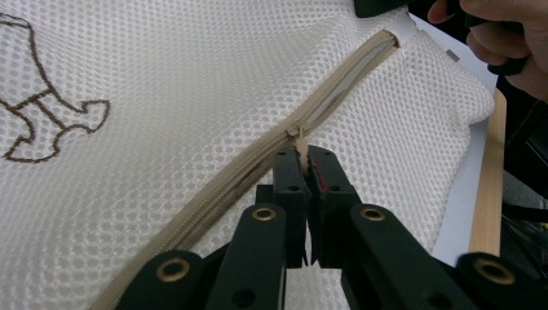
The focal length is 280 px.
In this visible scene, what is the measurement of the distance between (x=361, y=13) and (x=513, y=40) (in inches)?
4.29

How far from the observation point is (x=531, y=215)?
0.94m

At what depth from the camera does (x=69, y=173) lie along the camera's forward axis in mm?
115

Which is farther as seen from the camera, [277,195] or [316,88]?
[316,88]

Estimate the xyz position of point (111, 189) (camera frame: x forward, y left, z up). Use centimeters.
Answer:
(10.8, 6.2, -1.3)

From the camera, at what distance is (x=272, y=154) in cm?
12.2

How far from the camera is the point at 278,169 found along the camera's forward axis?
90 millimetres

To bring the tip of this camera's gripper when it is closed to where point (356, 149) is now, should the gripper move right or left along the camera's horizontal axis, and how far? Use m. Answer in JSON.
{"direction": "right", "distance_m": 0.035}

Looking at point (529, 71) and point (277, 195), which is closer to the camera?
point (277, 195)

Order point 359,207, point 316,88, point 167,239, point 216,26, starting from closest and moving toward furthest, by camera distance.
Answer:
1. point 359,207
2. point 167,239
3. point 316,88
4. point 216,26

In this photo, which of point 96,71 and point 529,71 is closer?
point 96,71

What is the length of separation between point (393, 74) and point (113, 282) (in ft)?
0.65

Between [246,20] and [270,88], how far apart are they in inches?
3.17

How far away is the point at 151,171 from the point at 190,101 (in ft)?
0.20

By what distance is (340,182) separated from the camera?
0.08m

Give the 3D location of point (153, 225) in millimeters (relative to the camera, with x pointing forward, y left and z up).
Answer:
(98, 42, -25)

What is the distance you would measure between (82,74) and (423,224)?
8.43 inches

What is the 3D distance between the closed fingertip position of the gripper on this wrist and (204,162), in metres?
0.04

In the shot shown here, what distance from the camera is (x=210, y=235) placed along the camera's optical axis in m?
0.10

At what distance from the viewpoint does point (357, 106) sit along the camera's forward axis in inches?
6.64

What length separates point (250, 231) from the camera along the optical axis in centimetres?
6.5

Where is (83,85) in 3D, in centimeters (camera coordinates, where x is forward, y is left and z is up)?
(15.8, 10.8, 3.9)

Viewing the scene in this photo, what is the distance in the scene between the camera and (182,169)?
0.375 feet

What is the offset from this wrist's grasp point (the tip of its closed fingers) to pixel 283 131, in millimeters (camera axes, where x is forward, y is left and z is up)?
(18, 6, 18)

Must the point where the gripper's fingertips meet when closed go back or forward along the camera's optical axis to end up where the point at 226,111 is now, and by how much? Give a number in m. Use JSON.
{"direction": "forward", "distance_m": 0.035}

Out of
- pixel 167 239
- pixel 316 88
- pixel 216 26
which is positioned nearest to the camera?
pixel 167 239

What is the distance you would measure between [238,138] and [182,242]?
1.96 inches
